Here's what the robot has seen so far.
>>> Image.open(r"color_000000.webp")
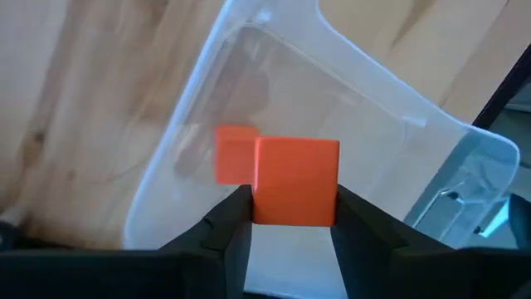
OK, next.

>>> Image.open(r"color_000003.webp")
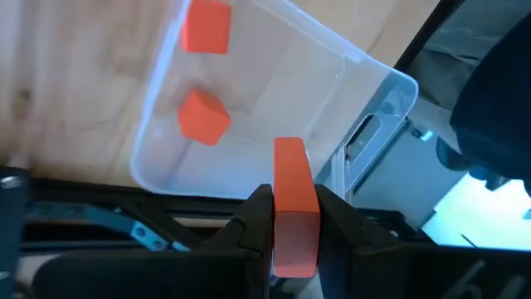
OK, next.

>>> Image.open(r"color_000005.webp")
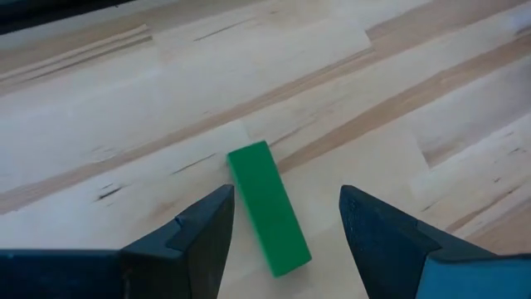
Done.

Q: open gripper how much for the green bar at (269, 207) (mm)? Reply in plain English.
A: Maybe 25 mm.
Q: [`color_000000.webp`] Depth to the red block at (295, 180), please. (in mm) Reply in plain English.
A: I'd estimate 94 mm.
